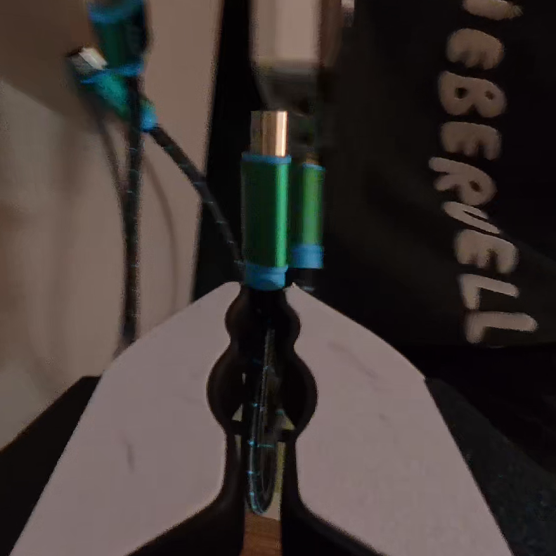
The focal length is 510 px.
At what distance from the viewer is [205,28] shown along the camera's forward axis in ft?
1.162

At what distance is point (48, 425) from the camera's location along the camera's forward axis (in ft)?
0.264

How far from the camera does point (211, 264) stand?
0.471 meters

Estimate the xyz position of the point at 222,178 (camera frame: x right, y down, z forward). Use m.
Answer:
(-0.048, -0.079, 0.445)

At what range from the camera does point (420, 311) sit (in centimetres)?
43.2

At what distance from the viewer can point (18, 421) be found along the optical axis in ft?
0.694

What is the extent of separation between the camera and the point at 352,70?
1.414ft

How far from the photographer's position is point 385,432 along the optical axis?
0.081 m

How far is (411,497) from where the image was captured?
6.9 cm

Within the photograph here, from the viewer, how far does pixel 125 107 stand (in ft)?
0.808

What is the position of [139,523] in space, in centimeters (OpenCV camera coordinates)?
(-1.9, 3.3, 6.4)

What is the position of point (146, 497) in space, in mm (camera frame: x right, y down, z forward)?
(-19, 31, 68)
